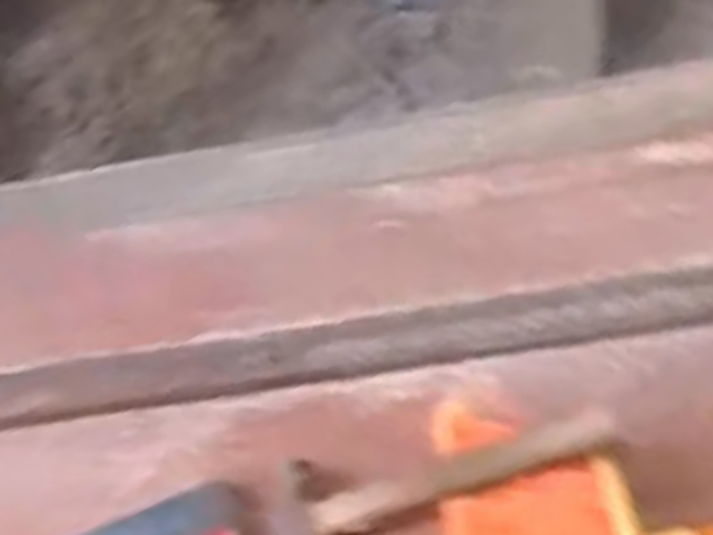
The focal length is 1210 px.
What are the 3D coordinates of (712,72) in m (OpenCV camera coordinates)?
(0.357, -0.196, 1.225)

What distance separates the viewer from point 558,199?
1.09m

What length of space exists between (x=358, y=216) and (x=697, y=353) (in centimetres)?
31.6

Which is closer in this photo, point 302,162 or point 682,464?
point 682,464

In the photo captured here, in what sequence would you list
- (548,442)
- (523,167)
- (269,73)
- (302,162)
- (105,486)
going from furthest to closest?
(269,73)
(302,162)
(523,167)
(105,486)
(548,442)

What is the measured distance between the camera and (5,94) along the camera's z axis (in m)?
2.54

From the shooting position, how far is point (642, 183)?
109.9cm

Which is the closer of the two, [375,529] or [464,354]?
[375,529]

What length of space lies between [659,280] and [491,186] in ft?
0.59

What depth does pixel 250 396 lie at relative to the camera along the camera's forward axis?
39.83 inches

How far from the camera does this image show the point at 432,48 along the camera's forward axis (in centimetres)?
253.6

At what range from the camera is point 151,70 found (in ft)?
8.31

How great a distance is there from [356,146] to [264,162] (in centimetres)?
9.8

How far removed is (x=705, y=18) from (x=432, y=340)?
1.58 metres

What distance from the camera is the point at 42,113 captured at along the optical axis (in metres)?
2.56

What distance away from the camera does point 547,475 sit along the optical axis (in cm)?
87.6

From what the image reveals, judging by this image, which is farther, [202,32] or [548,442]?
[202,32]

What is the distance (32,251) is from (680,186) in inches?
24.72

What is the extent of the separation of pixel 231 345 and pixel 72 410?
0.482 ft

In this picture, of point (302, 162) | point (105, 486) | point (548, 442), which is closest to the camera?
point (548, 442)

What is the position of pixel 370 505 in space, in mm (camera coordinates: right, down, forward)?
(11, 178, 904)

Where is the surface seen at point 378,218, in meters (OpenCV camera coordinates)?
(0.020, -0.044, 1.079)

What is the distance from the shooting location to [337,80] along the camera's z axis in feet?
8.46
